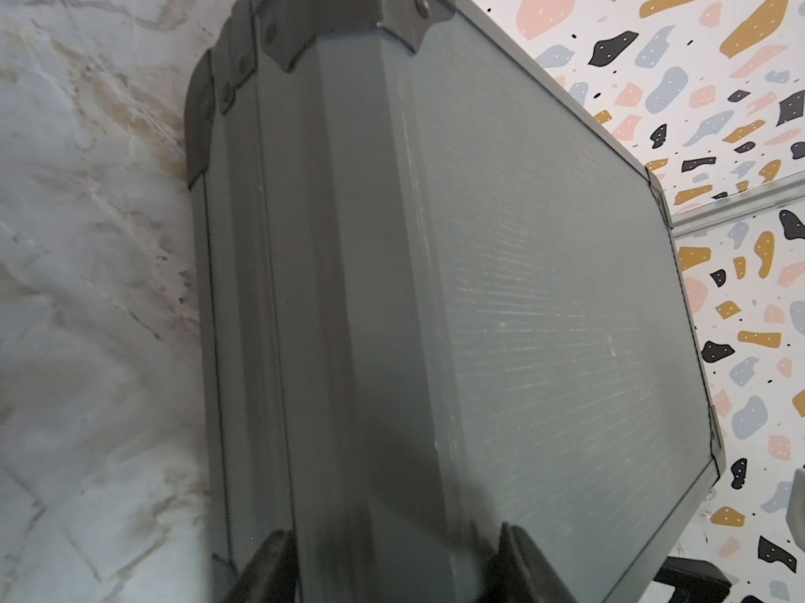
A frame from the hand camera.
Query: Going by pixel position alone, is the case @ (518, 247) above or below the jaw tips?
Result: above
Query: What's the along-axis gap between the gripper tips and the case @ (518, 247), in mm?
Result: 62 mm
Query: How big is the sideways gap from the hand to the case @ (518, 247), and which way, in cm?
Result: right by 3.7 cm
